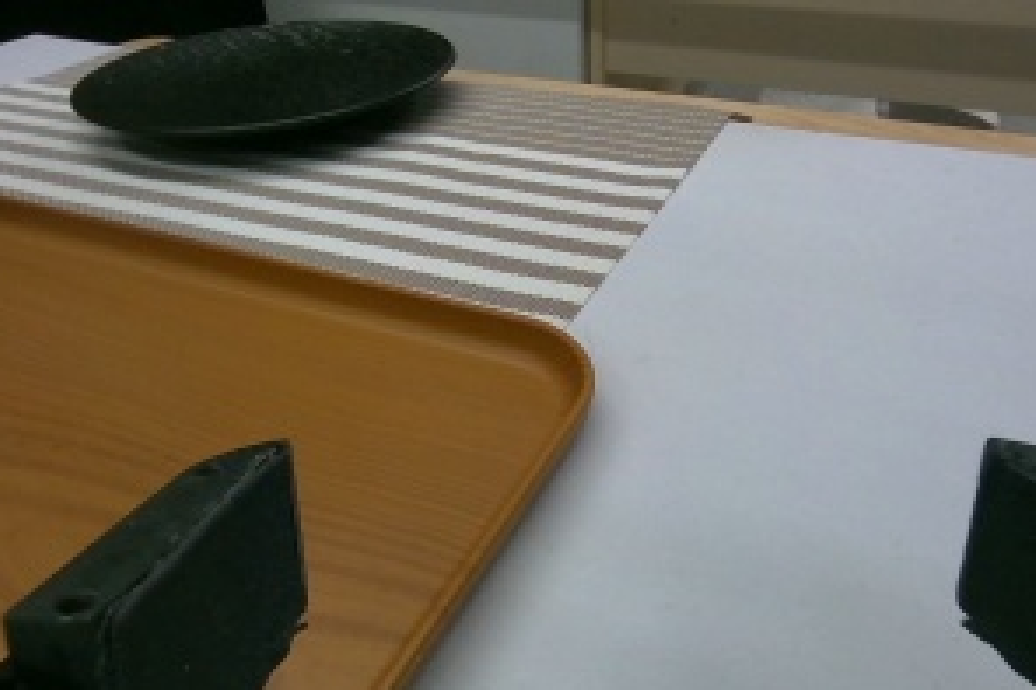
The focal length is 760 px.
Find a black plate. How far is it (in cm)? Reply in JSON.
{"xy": [281, 78], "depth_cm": 45.5}
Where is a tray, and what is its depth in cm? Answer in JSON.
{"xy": [64, 352], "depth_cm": 24.7}
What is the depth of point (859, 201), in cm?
32.5
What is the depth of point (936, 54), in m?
1.231
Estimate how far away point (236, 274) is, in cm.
27.7
